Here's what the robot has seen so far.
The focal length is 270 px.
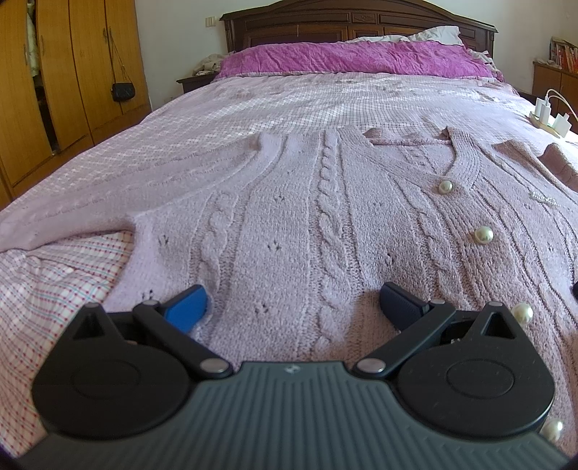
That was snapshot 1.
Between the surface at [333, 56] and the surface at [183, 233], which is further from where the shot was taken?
the surface at [333, 56]

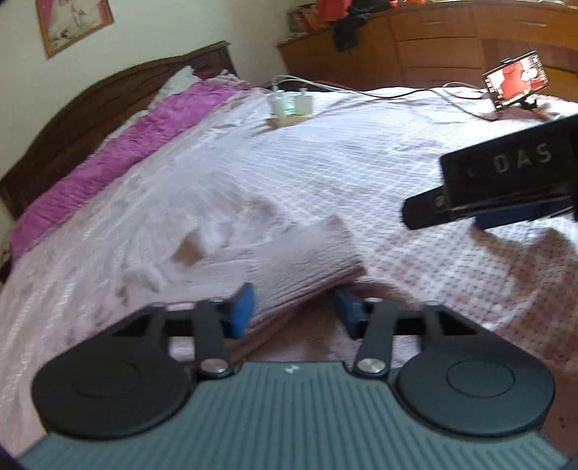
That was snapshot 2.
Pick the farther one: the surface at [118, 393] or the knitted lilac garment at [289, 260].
the knitted lilac garment at [289, 260]

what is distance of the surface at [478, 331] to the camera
about 6.6 cm

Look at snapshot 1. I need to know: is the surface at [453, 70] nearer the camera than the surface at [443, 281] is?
no

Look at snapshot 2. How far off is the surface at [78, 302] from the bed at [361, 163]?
about 46.6 cm

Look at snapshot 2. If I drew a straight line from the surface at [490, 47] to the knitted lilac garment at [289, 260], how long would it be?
about 144.1 cm

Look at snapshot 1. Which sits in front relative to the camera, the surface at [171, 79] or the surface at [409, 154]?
the surface at [409, 154]

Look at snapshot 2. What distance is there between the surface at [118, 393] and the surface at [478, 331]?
about 10.2 cm

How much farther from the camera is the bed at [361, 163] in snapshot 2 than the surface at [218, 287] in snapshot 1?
18.2 cm

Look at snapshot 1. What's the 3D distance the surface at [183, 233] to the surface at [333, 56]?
about 140.4 cm

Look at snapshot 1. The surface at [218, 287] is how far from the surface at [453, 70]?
about 168.6 cm

